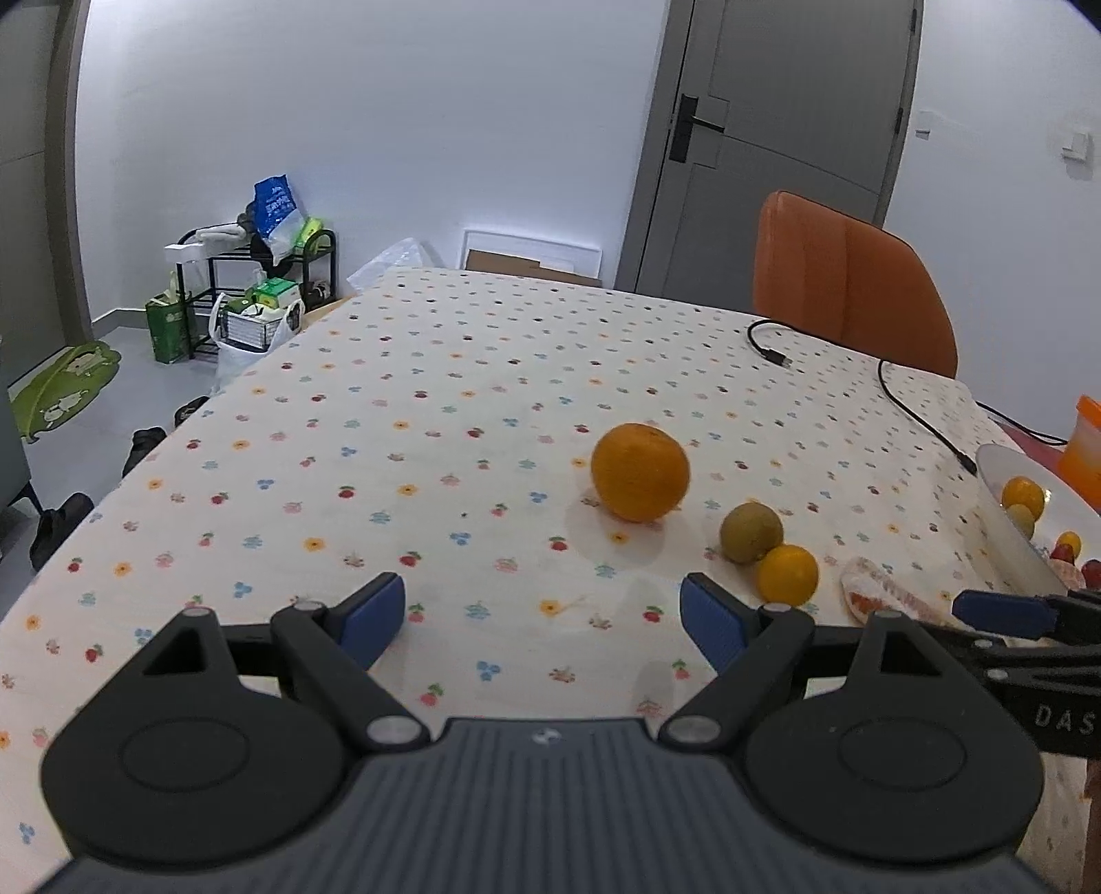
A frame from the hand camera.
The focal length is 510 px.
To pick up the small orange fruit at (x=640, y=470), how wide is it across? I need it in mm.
Best guess: 41 millimetres.
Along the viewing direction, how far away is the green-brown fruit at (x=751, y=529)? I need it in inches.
Around 7.6 inches.
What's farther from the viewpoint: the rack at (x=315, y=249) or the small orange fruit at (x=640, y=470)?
Farther: the rack
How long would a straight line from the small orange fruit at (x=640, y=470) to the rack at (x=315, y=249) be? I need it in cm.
Straight line: 171.7 centimetres.
